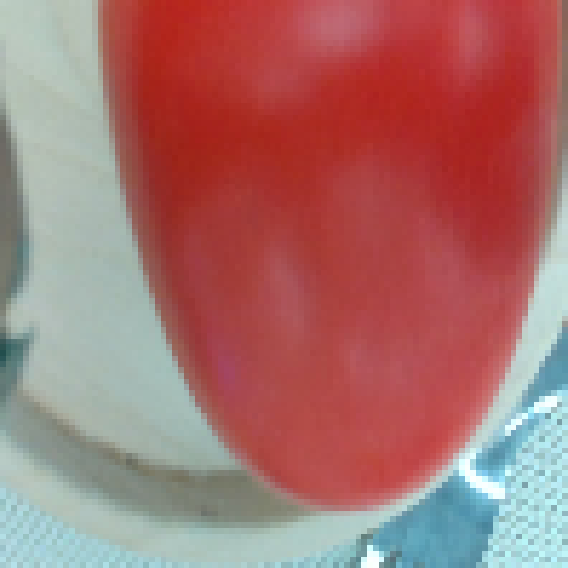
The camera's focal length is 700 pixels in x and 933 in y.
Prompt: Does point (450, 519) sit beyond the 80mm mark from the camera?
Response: Yes.

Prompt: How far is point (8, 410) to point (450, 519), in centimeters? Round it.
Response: 8cm.

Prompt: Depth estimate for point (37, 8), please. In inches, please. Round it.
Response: 4in.

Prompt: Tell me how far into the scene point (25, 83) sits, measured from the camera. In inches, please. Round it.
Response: 4in.

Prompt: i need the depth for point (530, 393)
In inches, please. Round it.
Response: 5in.

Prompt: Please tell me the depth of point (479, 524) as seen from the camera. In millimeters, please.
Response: 137mm.

